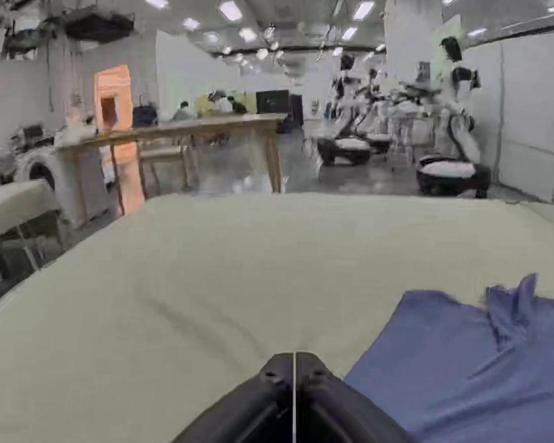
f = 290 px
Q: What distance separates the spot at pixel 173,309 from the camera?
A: The camera is 48.3 centimetres from the spot at pixel 173,309.
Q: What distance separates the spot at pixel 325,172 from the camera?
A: The camera is 363.9 centimetres from the spot at pixel 325,172.
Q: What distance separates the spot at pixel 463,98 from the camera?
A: The camera is 200.7 centimetres from the spot at pixel 463,98.
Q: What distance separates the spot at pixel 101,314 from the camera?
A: The camera is 46.6 centimetres from the spot at pixel 101,314.
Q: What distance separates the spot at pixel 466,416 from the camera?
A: The camera is 23.8 centimetres from the spot at pixel 466,416.
